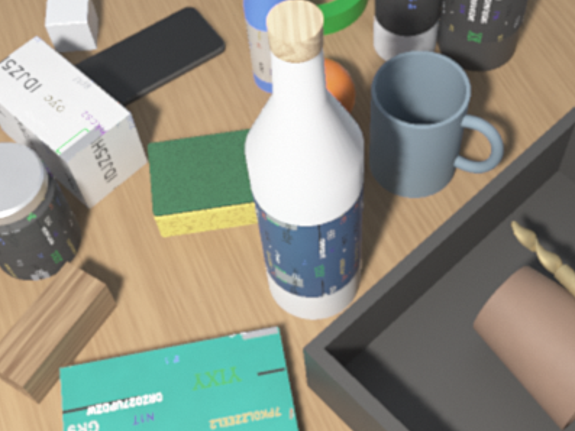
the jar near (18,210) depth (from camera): 66.3 cm
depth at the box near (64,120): 74.0 cm
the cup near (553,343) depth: 60.6 cm
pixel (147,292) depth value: 73.7 cm
